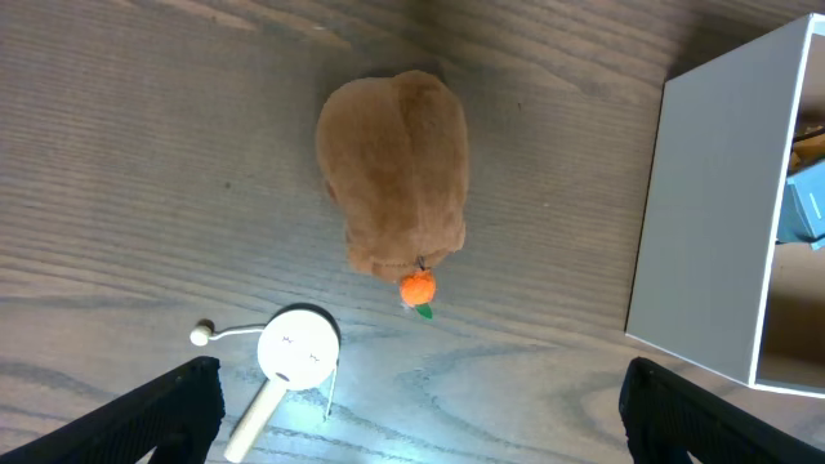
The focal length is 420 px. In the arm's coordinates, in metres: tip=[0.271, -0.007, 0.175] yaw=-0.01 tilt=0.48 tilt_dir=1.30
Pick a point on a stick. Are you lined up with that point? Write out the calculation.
Stick: at (297, 348)
Going straight down, the gripper lands at: (377, 285)
Gap right in the picture ≈ -0.051 m
Gap up in the picture ≈ -0.039 m
Picture right, in the arm's axes = (cos(yaw), sin(yaw)) = (cos(-0.01), sin(-0.01)) = (1.000, -0.010)
Picture up, in the arm's axes = (-sin(yaw), cos(yaw)) = (0.010, 1.000)
Move = gap right × picture right + gap up × picture up = -0.051 × (1.000, -0.010) + (-0.039) × (0.010, 1.000) = (-0.051, -0.038) m
Target = tip + move = (0.271, -0.007) + (-0.051, -0.038) = (0.220, -0.045) m
Length of the move = √((-0.051)² + (-0.038)²) = 0.064 m
Lined up (within 0.02 m)? 0.064 ≥ 0.02, so no
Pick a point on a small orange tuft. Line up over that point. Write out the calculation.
Small orange tuft: at (417, 289)
Going straight down, the gripper lands at: (377, 285)
Gap right in the picture ≈ 0.021 m
Gap up in the picture ≈ 0.004 m
Picture right, in the arm's axes = (cos(yaw), sin(yaw)) = (cos(-0.01), sin(-0.01)) = (1.000, -0.010)
Picture up, in the arm's axes = (-sin(yaw), cos(yaw)) = (0.010, 1.000)
Move = gap right × picture right + gap up × picture up = 0.021 × (1.000, -0.010) + 0.004 × (0.010, 1.000) = (0.021, 0.004) m
Target = tip + move = (0.271, -0.007) + (0.021, 0.004) = (0.292, -0.003) m
Length of the move = √(0.021² + 0.004²) = 0.021 m
Lined up before the move (within 0.02 m)? 0.021 ≥ 0.02, so no
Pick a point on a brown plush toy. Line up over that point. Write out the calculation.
Brown plush toy: at (393, 174)
Going straight down, the gripper lands at: (377, 285)
Gap right in the picture ≈ 0.004 m
Gap up in the picture ≈ 0.063 m
Picture right, in the arm's axes = (cos(yaw), sin(yaw)) = (cos(-0.01), sin(-0.01)) = (1.000, -0.010)
Picture up, in the arm's axes = (-sin(yaw), cos(yaw)) = (0.010, 1.000)
Move = gap right × picture right + gap up × picture up = 0.004 × (1.000, -0.010) + 0.063 × (0.010, 1.000) = (0.005, 0.063) m
Target = tip + move = (0.271, -0.007) + (0.005, 0.063) = (0.276, 0.056) m
Length of the move = √(0.005² + 0.063²) = 0.063 m
Lined up before the move (within 0.02 m)? 0.063 ≥ 0.02, so no
